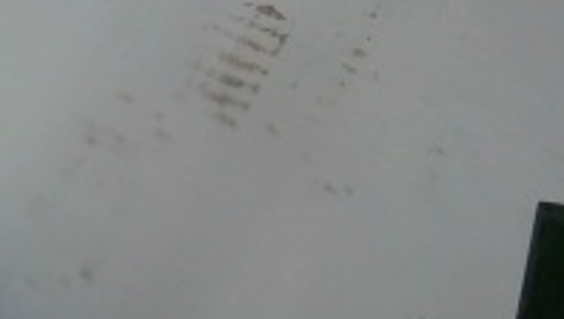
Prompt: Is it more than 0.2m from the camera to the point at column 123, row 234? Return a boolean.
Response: true

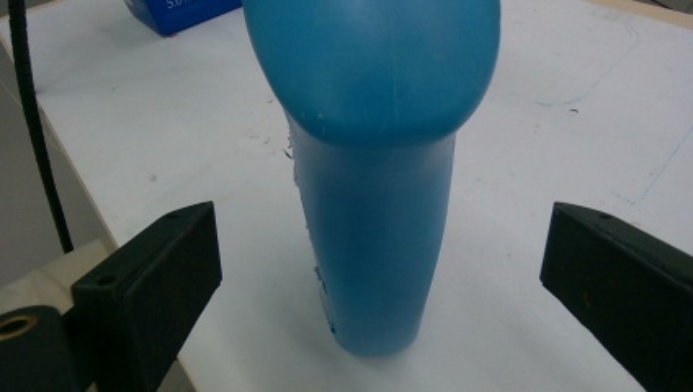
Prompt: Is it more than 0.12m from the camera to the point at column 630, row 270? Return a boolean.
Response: false

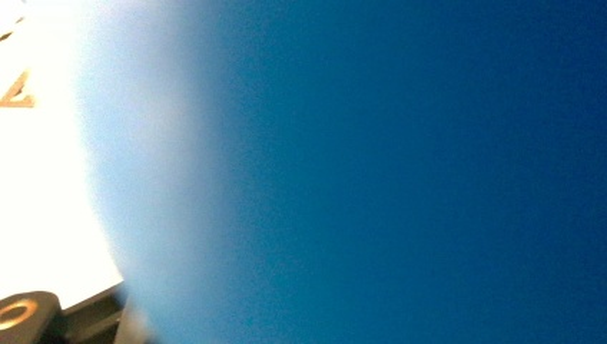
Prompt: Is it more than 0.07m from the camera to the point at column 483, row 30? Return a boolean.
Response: false

